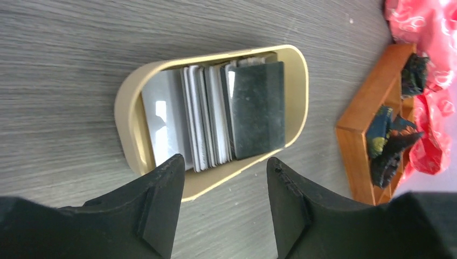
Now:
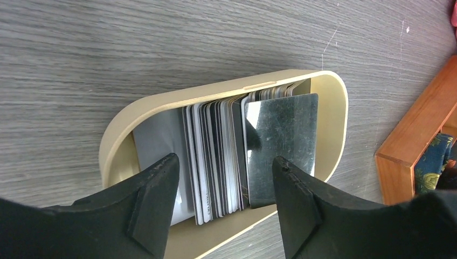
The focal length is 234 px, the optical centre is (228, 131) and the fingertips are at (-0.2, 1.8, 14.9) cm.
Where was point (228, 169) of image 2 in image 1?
[218, 124]
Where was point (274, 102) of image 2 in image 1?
[251, 68]
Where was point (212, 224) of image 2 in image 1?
[207, 172]
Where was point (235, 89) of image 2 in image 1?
[221, 54]
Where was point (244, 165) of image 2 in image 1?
[230, 121]
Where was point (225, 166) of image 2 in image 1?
[215, 121]
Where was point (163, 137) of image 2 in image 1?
[165, 95]
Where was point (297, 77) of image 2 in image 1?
[267, 48]
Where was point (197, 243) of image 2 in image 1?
[195, 185]
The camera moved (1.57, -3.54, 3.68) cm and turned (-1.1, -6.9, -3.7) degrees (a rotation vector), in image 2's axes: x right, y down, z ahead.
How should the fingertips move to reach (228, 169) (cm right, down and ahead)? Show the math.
In image 1: (218, 124)
Lens distortion: small
Without the rotation = (218, 124) rotated by (1.1, 6.9, 3.7) degrees = (247, 120)
Parallax in y = 120 - 169 = -49 px
Pixels from centre = 120 - 131 = -11 px
Depth = (focal length × move down - pixels from centre × move ahead) / parallax = (234 × (-3.54) - (-11) × 3.68) / (-49) = (-828.36 - (-40.48)) / (-49) = -787.88 / (-49) = 16.1 cm
Right of the camera = (x - centre x) × depth / focal length = (228 - 228) × 16.1 / 234 = 0.0 cm
Down from the camera = (y - centre y) × depth / focal length = (169 - 131) × 16.1 / 234 = 2.6 cm
Offset = (right, down, depth) - fingertips = (0.0, 2.6, 16.1) - (-0.2, 1.8, 14.9) = (0.2, 0.8, 1.2) cm
Would closing now pinch that exact spot? maybe
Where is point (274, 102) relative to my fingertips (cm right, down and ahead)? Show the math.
In image 1: (251, 68)
Lens distortion: small
Without the rotation = (251, 68) rotated by (1.1, 6.9, 3.7) degrees = (284, 64)
Parallax in y = 64 - 102 = -38 px
Pixels from centre = 64 - 131 = -67 px
Depth = (focal length × move down - pixels from centre × move ahead) / parallax = (234 × (-3.54) - (-67) × 3.68) / (-38) = (-828.36 - (-246.56)) / (-38) = -581.8 / (-38) = 15.3 cm
Right of the camera = (x - centre x) × depth / focal length = (274 - 228) × 15.3 / 234 = 3.0 cm
Down from the camera = (y - centre y) × depth / focal length = (102 - 131) × 15.3 / 234 = -1.9 cm
Offset = (right, down, depth) - fingertips = (3.0, -1.9, 15.3) - (-0.2, 1.8, 14.9) = (3.2, -3.7, 0.4) cm
Would closing now pinch that exact spot? no
